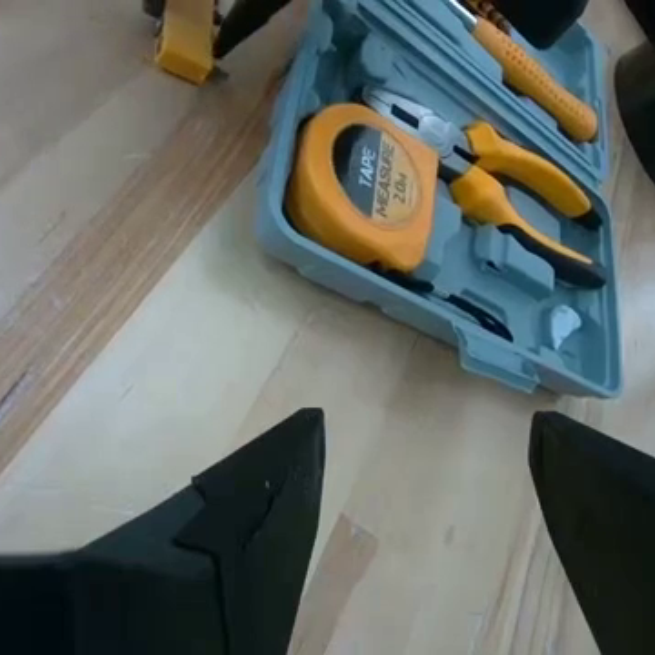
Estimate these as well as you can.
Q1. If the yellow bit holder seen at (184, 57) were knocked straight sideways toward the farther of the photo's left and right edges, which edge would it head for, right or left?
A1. right

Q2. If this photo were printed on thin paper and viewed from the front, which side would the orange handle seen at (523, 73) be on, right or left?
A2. right

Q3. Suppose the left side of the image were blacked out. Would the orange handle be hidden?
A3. no

